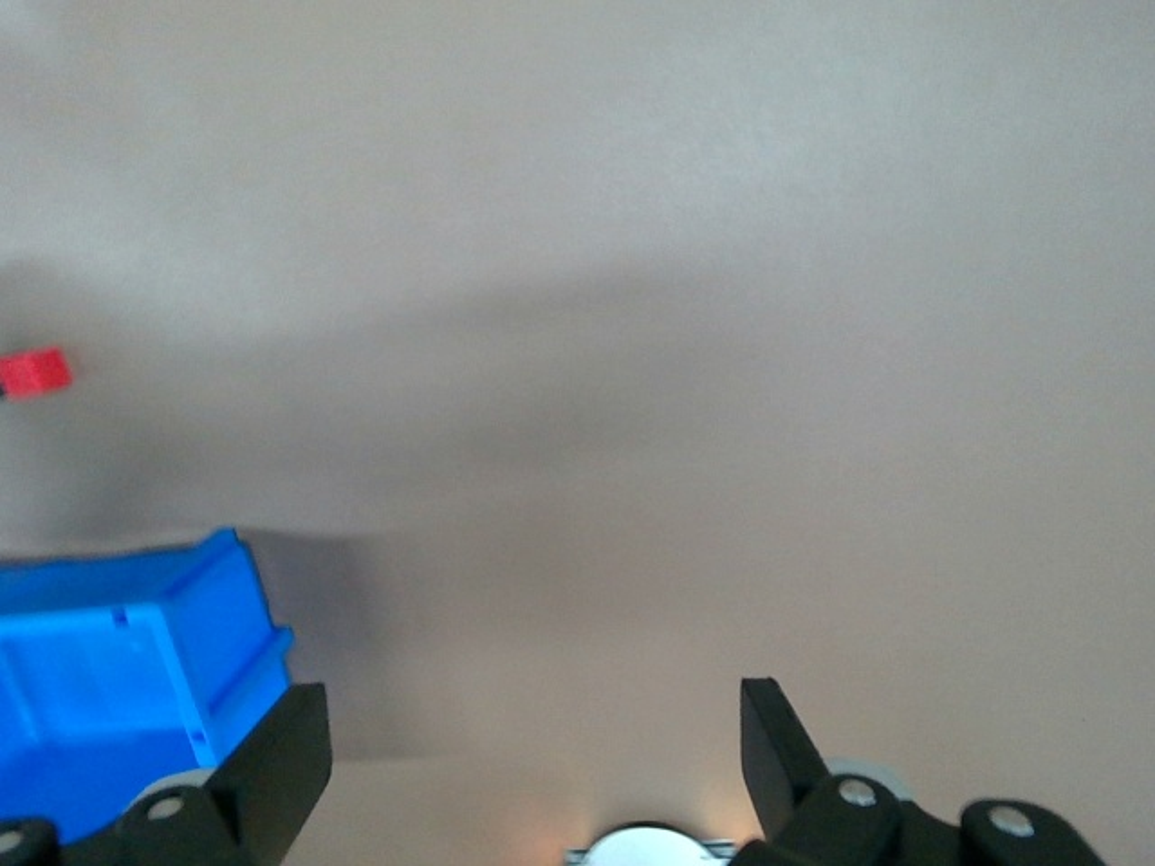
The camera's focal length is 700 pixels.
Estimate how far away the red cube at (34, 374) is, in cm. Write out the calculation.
Real size ~ 4.2 cm
Edges: (30, 350), (38, 396)
Size in pixels = sqrt((38 - 30)**2 + (396 - 350)**2) = 47 px
Depth = focal length * real size / size in pixels = 700 * 4.2 / 47 = 62.6 cm
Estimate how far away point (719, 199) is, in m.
0.549
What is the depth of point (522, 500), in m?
0.647
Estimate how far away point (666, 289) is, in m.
0.575
